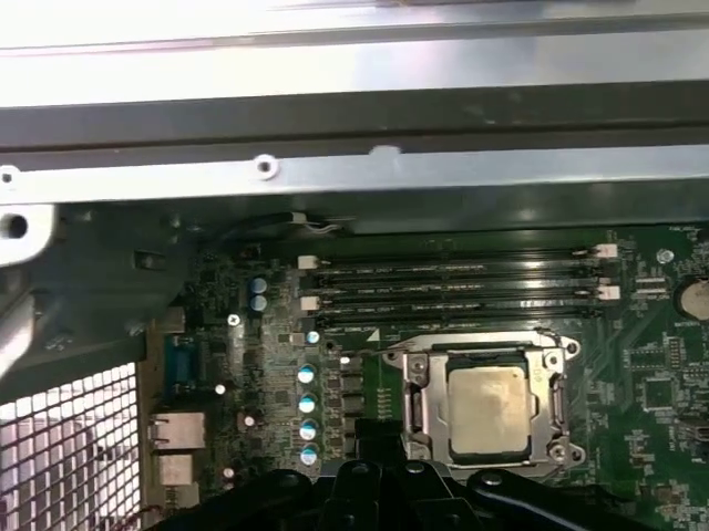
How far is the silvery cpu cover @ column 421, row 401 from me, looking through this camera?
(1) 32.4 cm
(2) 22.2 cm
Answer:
2
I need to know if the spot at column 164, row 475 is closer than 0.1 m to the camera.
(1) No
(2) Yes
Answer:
1
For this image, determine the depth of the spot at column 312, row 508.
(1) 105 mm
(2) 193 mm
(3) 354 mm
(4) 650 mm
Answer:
1
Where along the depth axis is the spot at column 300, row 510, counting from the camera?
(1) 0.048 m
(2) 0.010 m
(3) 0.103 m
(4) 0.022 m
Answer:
3
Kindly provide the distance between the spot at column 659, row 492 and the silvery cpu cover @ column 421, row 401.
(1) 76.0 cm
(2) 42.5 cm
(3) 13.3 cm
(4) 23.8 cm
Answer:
3
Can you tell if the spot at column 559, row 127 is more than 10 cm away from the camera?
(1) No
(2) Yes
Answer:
1
